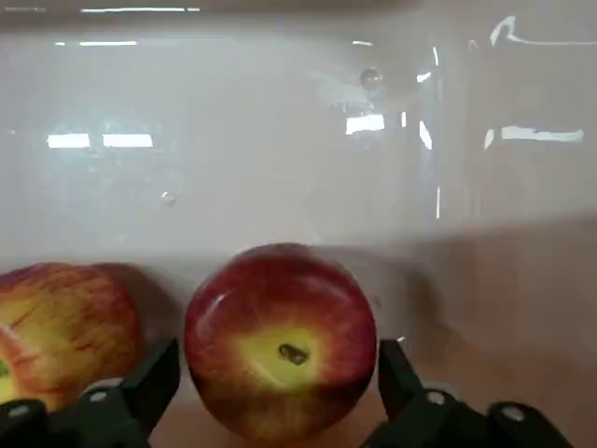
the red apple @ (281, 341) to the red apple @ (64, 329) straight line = 3 inches
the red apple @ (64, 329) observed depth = 5 inches
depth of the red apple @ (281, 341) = 5 inches
